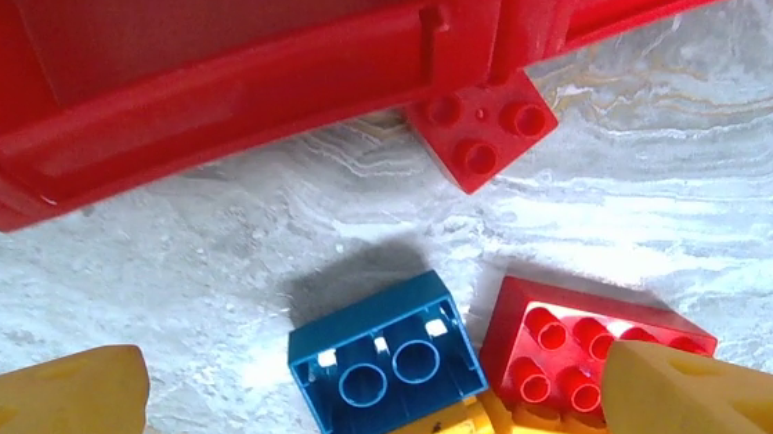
A person faces the camera. To push the red lego located at (549,336) toward the blue lego located at (387,360), which way should they slide it, their right or left?
right
If the image is turned a quarter turn counterclockwise, does the red lego located at (549,336) end up lower or higher than the blue lego located at (387,360)?
higher
